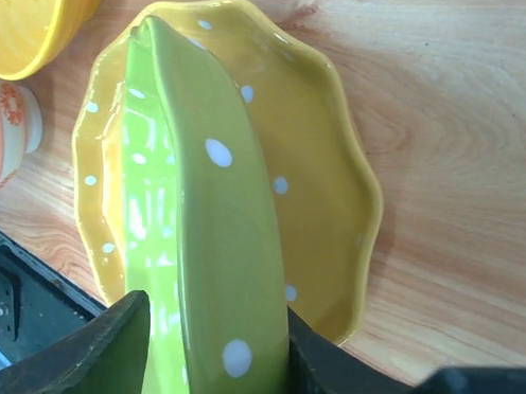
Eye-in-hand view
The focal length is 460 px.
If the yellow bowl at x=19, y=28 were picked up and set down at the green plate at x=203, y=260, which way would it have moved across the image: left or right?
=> Right
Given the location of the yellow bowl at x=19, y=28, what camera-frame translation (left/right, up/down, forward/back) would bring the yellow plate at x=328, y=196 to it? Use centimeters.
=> Left: 16.7 cm, up: 11.1 cm and forward: 8.1 cm
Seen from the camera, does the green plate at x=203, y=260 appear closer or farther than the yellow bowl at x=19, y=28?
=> Closer
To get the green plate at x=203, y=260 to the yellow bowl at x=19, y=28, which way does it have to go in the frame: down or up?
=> Up
